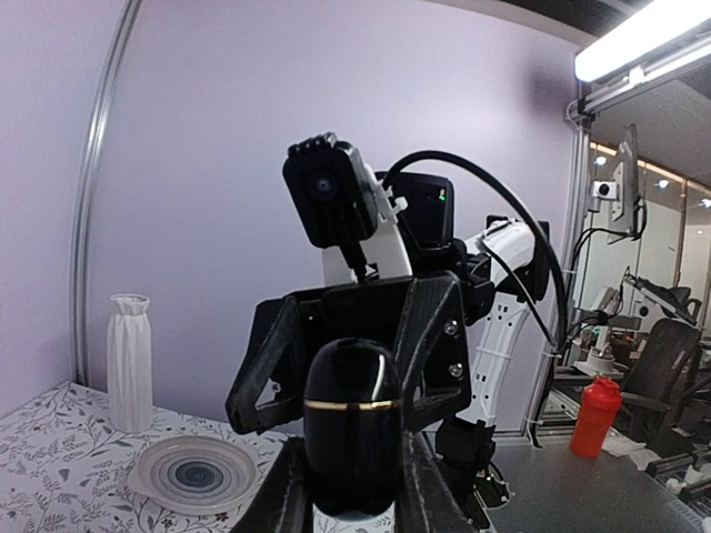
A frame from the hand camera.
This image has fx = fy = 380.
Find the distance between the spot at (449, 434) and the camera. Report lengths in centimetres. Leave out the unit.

49.9

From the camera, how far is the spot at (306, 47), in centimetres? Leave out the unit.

67.1

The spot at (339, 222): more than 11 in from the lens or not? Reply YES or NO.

NO

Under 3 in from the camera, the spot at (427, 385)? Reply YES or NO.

NO

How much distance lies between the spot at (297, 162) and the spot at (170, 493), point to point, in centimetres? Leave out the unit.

49.2

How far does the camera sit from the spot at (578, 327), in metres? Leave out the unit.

0.711

